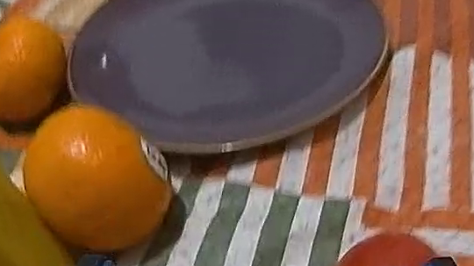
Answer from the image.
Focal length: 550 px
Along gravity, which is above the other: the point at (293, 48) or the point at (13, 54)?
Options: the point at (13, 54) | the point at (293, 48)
the point at (13, 54)
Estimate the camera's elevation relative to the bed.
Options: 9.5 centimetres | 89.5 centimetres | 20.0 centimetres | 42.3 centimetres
20.0 centimetres
